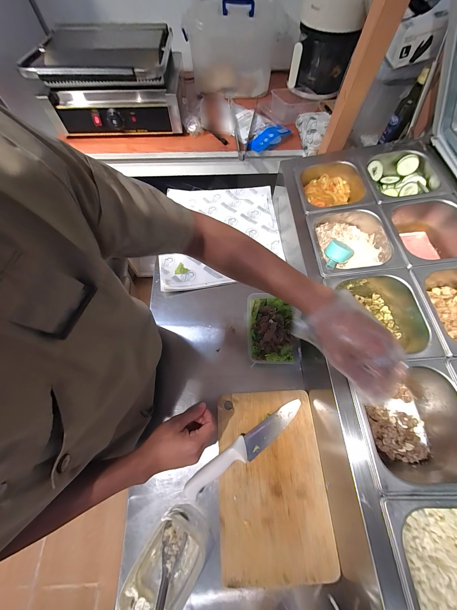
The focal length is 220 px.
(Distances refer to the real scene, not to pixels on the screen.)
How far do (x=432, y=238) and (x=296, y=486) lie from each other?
0.645 meters

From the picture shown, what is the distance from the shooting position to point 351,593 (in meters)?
0.363

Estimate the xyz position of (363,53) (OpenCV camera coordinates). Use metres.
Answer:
(0.302, -0.564, 0.495)

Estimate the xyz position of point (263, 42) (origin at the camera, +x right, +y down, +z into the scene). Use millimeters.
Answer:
(117, -874, 735)

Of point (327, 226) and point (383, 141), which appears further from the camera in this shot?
point (383, 141)

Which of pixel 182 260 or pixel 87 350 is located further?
pixel 182 260

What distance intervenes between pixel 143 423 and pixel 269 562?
315mm

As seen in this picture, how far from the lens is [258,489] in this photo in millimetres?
421

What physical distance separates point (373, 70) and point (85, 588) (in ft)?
6.870

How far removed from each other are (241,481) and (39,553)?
1.355m

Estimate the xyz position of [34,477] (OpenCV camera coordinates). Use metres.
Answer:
(-0.187, 0.166, 0.213)

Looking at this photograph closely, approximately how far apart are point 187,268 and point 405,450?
605 mm

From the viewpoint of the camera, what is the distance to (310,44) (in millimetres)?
798

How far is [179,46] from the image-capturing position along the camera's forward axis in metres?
0.825

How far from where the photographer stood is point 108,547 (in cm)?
103.5

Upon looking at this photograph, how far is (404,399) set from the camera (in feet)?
1.392

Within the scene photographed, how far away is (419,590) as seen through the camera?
276 mm

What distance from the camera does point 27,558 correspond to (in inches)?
40.08

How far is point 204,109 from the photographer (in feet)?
2.762

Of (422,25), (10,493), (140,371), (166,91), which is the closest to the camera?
(10,493)

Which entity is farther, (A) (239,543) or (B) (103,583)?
(B) (103,583)

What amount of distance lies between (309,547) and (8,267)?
0.587 metres

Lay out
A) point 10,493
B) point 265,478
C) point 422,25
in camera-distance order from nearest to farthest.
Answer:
1. point 10,493
2. point 265,478
3. point 422,25
